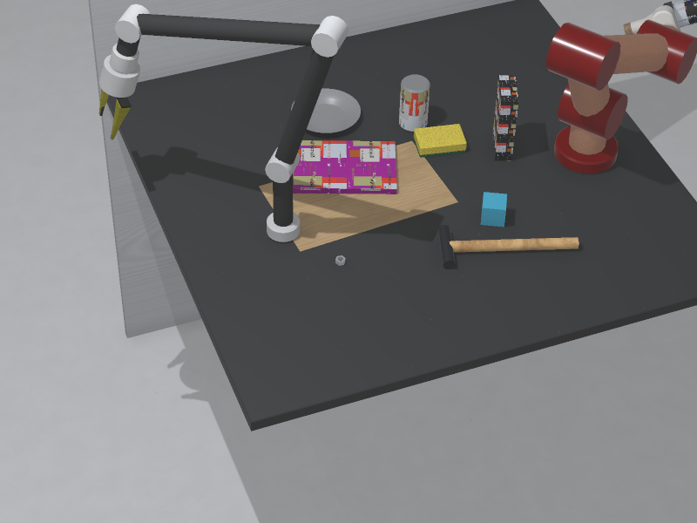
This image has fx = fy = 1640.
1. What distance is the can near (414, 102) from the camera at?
12.2 ft
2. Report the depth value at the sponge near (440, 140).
12.2 ft
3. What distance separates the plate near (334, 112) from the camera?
12.6 ft
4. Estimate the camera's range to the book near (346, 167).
12.1 ft
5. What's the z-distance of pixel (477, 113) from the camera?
12.6 ft
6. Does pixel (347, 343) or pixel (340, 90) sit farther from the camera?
Pixel (340, 90)
